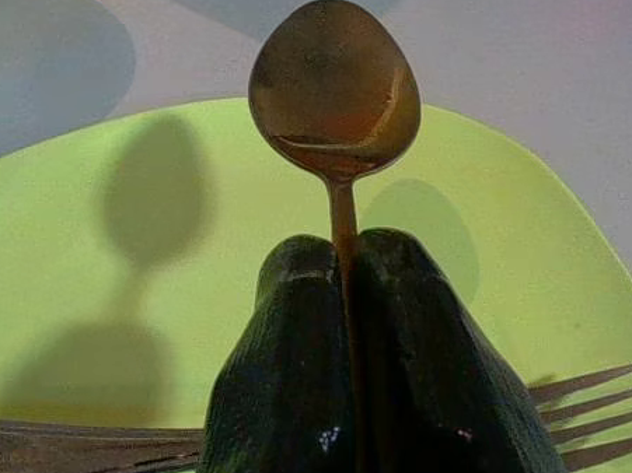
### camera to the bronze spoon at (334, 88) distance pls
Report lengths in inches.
5.1 inches.

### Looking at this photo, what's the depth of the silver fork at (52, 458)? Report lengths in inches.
5.3 inches.

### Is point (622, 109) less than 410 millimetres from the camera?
Yes.

